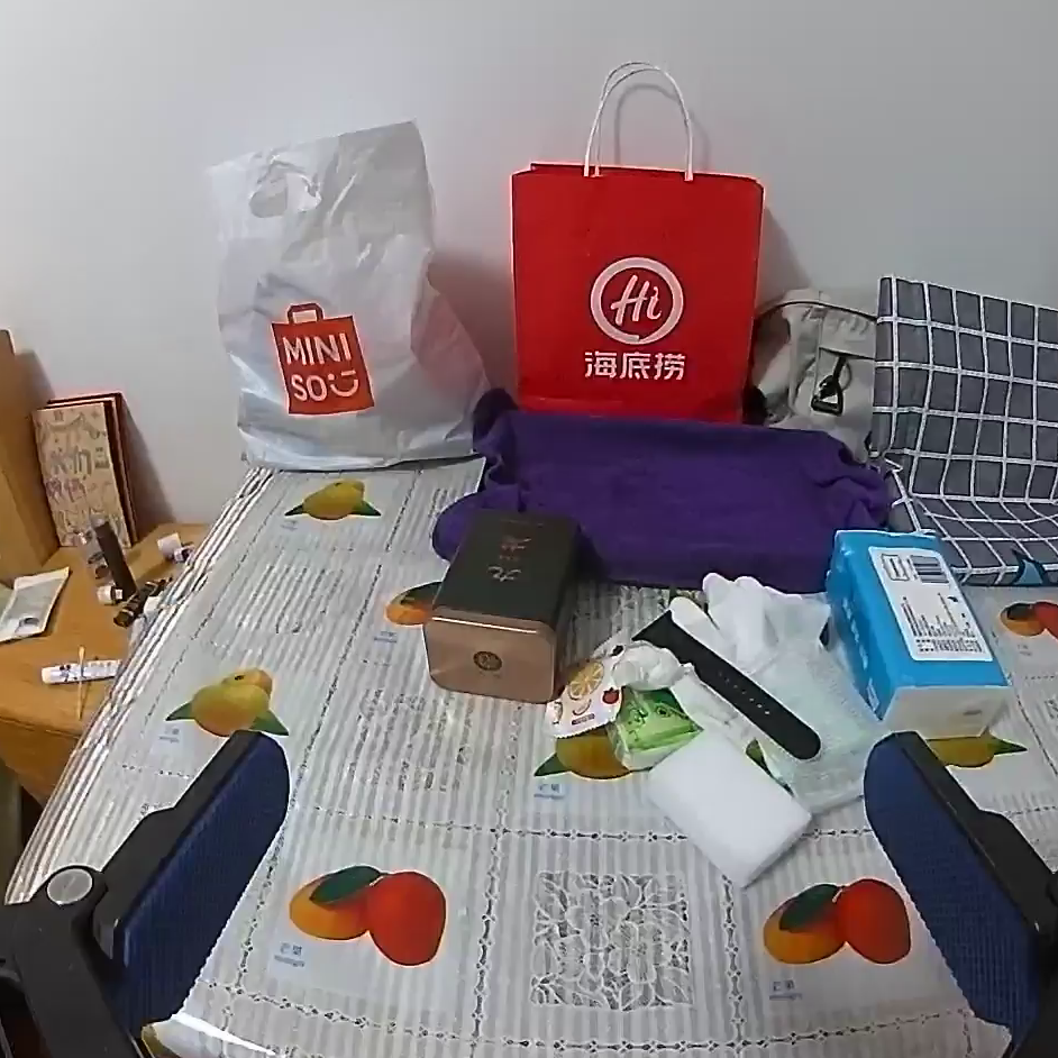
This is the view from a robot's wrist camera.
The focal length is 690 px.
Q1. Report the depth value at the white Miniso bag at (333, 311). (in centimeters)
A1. 52.8

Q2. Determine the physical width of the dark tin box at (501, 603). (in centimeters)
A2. 8.1

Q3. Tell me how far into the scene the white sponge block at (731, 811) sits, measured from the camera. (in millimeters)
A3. 337

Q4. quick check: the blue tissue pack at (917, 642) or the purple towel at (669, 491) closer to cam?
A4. blue tissue pack

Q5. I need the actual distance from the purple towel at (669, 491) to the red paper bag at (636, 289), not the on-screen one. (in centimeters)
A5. 19.1

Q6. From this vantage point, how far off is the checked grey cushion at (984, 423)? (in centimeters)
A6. 61.4

